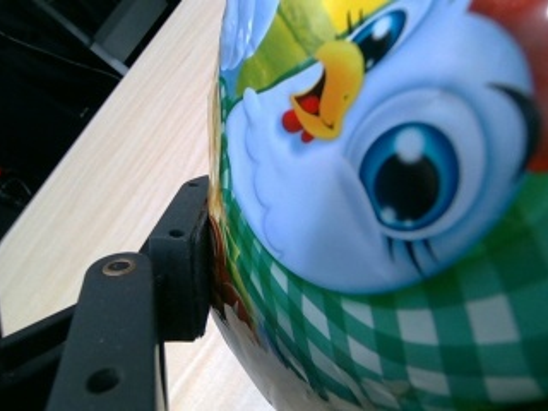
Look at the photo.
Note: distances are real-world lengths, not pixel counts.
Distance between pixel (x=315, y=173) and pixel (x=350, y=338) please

0.029 metres

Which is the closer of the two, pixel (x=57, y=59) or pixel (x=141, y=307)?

pixel (x=141, y=307)

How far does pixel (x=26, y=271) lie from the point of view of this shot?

0.395 metres

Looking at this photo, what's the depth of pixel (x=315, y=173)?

0.063 metres

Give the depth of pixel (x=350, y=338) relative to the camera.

0.064 metres

